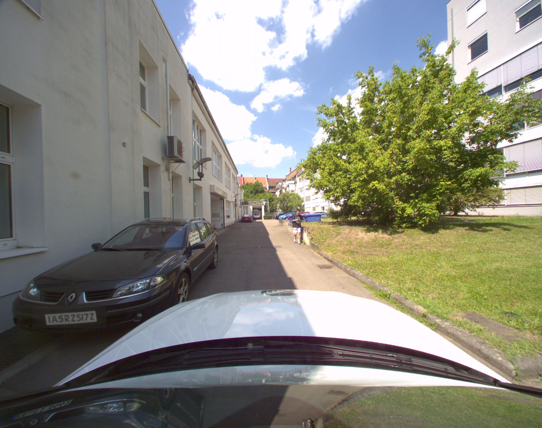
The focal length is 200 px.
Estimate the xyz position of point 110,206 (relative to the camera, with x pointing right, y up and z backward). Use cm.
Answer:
(-376, 14, -465)

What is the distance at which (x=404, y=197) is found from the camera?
383 inches

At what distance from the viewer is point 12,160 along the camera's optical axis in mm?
3189

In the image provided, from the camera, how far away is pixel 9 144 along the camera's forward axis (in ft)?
10.9

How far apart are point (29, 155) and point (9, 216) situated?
104 centimetres

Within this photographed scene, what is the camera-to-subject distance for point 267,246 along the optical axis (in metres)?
9.89

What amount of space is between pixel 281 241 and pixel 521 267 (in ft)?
28.2

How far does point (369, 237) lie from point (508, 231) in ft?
15.3

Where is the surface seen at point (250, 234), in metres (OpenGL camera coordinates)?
(-1.79, -1.60, -15.17)

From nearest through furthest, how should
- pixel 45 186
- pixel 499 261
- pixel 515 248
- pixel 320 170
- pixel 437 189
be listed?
pixel 45 186, pixel 499 261, pixel 515 248, pixel 437 189, pixel 320 170

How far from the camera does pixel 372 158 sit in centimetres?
736

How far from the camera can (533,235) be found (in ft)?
21.1

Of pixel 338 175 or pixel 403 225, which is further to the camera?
pixel 338 175

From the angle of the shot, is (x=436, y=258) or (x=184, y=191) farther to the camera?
(x=184, y=191)

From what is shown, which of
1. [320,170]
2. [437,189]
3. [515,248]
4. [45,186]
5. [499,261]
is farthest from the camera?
[320,170]

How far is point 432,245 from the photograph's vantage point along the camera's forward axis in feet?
20.7

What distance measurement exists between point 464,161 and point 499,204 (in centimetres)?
1257

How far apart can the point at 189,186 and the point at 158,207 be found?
11.0 feet

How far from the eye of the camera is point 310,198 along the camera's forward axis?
5414cm

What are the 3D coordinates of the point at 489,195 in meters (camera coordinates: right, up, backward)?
(14.06, 1.10, -13.30)

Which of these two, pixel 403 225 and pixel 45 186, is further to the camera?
pixel 403 225

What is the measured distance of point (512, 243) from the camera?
19.2 ft

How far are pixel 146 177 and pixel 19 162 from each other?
3615 millimetres
